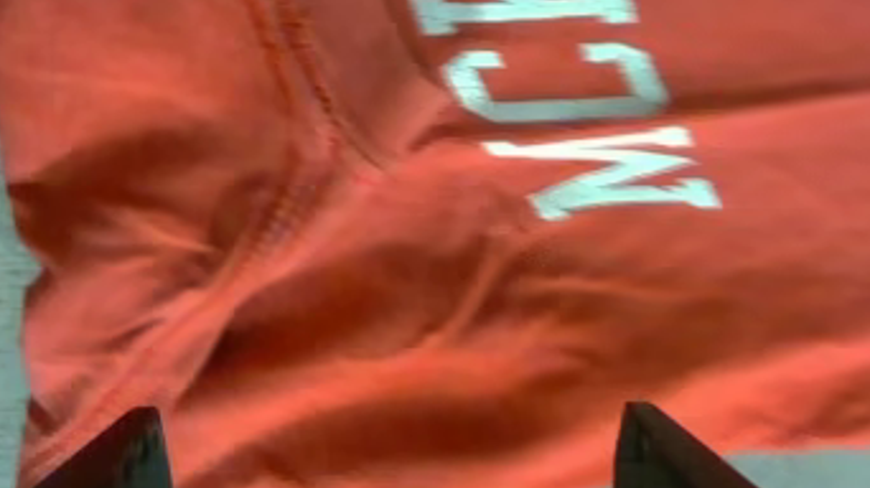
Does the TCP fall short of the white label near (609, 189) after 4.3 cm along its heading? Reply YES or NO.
YES
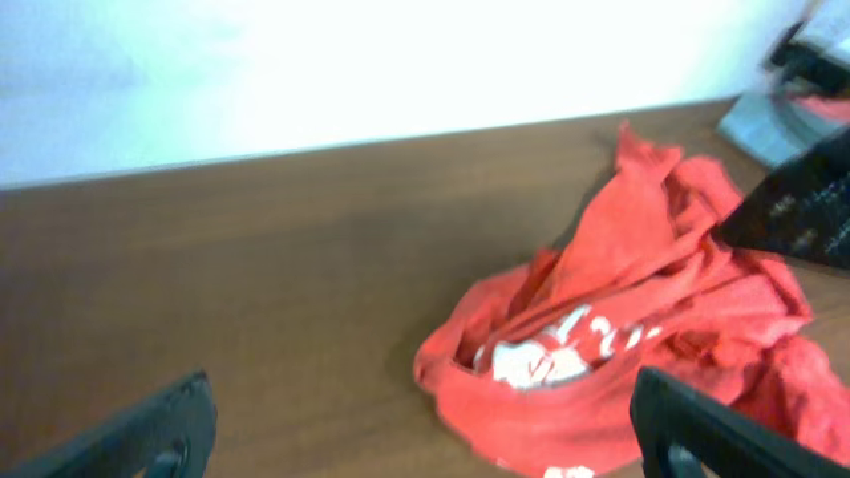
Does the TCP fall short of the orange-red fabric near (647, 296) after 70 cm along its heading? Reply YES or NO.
NO
